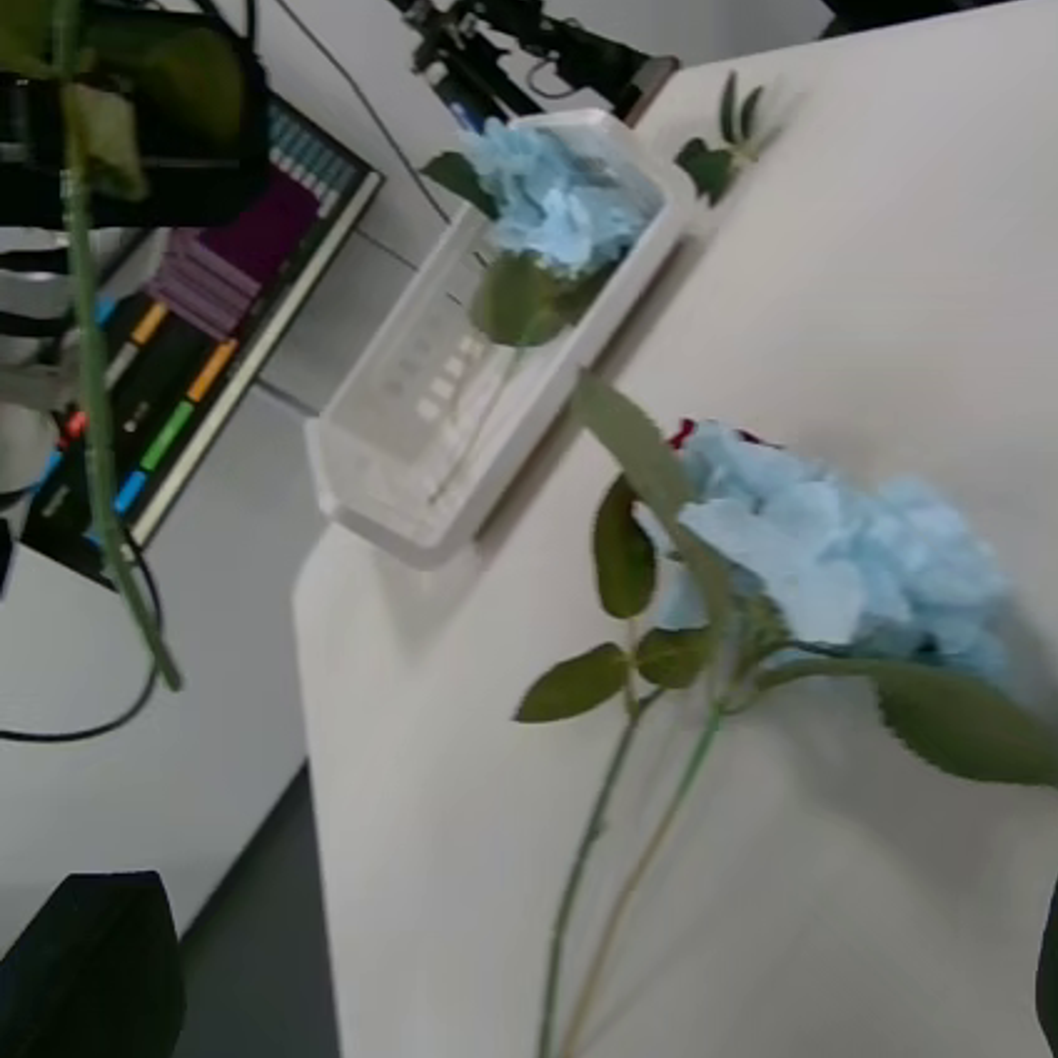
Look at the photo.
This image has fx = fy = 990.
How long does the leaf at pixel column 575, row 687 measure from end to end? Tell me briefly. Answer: It's 58 millimetres long.
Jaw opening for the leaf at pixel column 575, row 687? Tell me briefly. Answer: Roughly 26 millimetres.
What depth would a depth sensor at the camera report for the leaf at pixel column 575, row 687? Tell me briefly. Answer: It's about 464 millimetres away.
